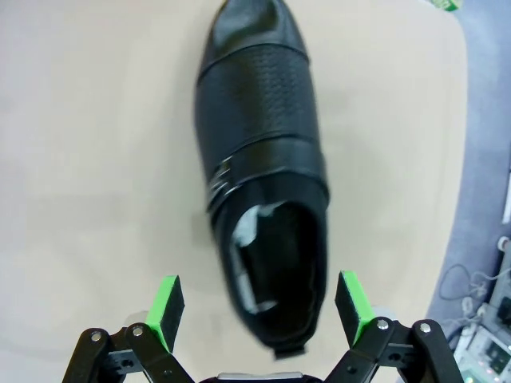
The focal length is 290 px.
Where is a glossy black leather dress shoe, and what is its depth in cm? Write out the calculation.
Location: (256, 119)
Opposite edges: (208, 185), (324, 167)
Apparent size = sqrt((324 - 208)**2 + (185 - 167)**2) = 117 px
Real size ~ 7.1 cm
Distance from the camera = focal length * real size / apparent size = 290 * 7.1 / 117 = 17.6 cm
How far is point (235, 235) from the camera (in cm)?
16.9
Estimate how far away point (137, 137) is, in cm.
22.8
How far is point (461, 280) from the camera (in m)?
1.387
